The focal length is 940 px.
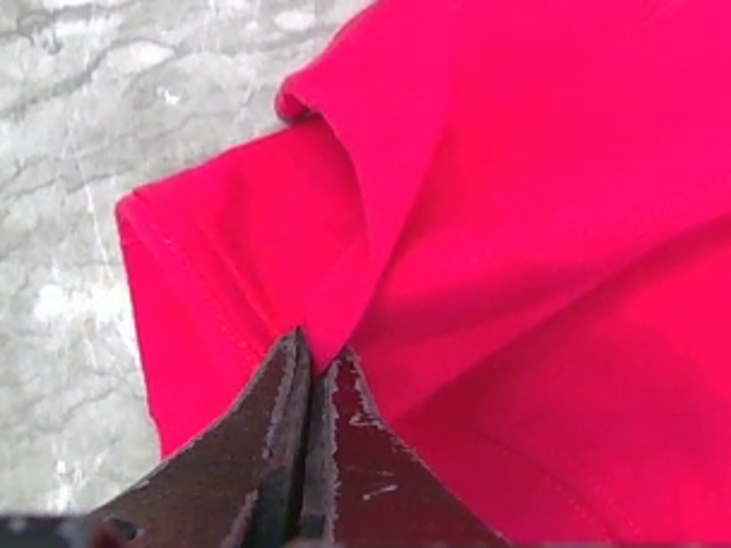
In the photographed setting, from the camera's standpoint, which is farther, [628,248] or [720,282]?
[720,282]

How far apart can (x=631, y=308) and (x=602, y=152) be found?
0.05 meters

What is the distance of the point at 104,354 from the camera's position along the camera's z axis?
0.23 metres

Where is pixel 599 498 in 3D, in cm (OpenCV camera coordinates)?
(5.2, 4.9, 20.9)

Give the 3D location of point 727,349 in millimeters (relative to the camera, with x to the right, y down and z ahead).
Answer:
(80, 17, 208)

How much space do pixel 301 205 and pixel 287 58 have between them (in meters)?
0.04

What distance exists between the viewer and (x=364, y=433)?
0.10 meters

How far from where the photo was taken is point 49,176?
0.23m

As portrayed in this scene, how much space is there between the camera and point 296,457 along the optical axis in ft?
0.33

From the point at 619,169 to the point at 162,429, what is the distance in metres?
0.12

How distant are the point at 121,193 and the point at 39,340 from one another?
0.132 ft

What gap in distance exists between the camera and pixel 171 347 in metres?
0.22

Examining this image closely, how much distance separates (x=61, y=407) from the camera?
225 millimetres

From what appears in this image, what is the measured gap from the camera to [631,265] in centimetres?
20.7

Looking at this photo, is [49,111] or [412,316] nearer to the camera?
[412,316]

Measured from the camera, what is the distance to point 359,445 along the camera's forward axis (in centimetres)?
10.0

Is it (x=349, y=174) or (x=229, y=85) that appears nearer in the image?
(x=349, y=174)

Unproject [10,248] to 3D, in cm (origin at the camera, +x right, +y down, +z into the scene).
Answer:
(-8.6, -0.6, 22.8)

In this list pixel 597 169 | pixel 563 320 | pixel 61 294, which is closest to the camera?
pixel 597 169

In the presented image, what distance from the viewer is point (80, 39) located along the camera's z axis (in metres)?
0.23

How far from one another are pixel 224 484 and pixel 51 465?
0.15 meters

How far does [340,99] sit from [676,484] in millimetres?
111

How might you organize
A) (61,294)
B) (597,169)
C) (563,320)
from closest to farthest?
(597,169) → (563,320) → (61,294)
